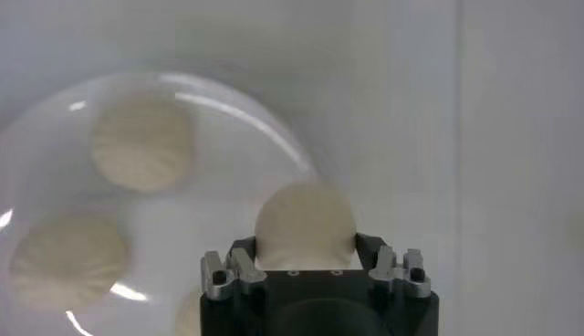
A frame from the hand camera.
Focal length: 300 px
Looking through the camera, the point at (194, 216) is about 28.9 centimeters away.
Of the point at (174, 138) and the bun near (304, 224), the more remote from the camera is the point at (174, 138).
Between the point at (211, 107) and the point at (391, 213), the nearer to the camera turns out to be the point at (211, 107).
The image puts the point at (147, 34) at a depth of 28.3 centimeters.
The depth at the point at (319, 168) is 32.7 centimeters.
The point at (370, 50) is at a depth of 34.4 centimeters.
